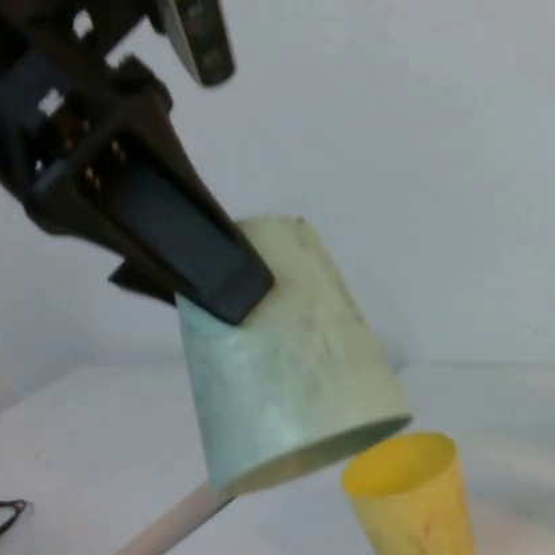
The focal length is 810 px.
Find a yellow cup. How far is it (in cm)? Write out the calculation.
Location: (413, 528)
Edges: (363, 529), (468, 508)
Span in the image = √((468 − 363)² + (529 − 508)²) = 107 px
True span ≈ 6.8 cm
Distance = focal length × true span / span in the image = 810 × 6.8 / 107 = 51.5 cm
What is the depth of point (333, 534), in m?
0.629
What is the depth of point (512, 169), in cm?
73.5
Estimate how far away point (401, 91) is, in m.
0.768
